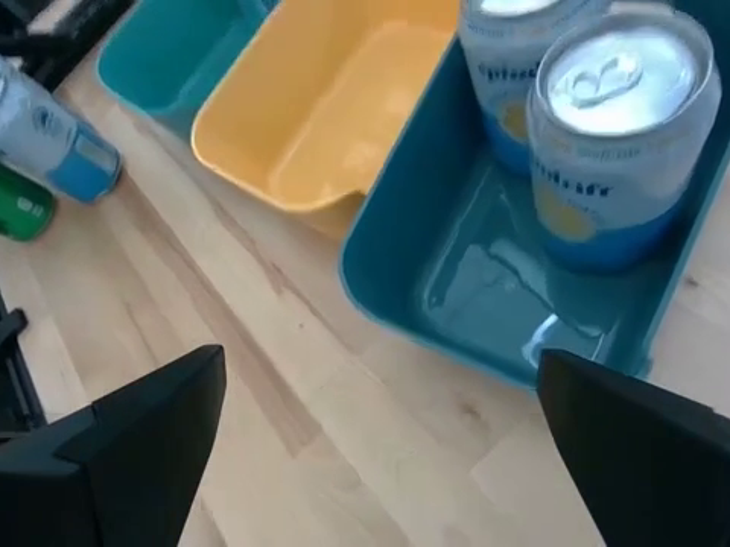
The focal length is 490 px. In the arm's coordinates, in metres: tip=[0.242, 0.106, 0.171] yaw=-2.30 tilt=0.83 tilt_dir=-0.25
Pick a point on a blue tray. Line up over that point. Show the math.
Blue tray: at (450, 275)
Where the gripper would land: (512, 419)
Offset right in the image: about -0.026 m
Offset up in the image: about 0.085 m
Image right, in the arm's axes = (cos(yaw), sin(yaw)) = (cos(-2.30), sin(-2.30)) = (-0.666, -0.746)
Image up, in the arm's axes = (-sin(yaw), cos(yaw)) = (0.746, -0.666)
Move = offset right * image right + offset up * image up = -0.026 * (-0.666, -0.746) + 0.085 * (0.746, -0.666) = (0.081, -0.037) m
New position = tip + move = (0.242, 0.106) + (0.081, -0.037) = (0.323, 0.069) m
Length of the move = sqrt(0.081^2 + (-0.037)^2) = 0.089 m
Lined up already (within 0.02 m)? 0.089 >= 0.02, so no
